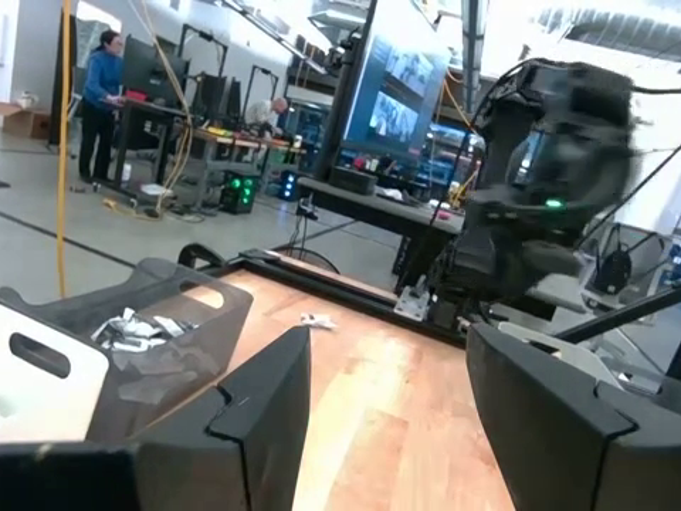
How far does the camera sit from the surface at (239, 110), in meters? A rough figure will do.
It's about 4.90 meters away.
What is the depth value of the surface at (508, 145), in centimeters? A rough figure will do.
Somewhere near 71 centimeters.
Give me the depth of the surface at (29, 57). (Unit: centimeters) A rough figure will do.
Estimated at 540 centimeters.
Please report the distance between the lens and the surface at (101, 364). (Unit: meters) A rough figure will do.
Depth: 0.30 meters.
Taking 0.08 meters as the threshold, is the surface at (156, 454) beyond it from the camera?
No
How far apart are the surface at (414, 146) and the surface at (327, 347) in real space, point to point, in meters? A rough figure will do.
Somewhere around 1.18 meters.
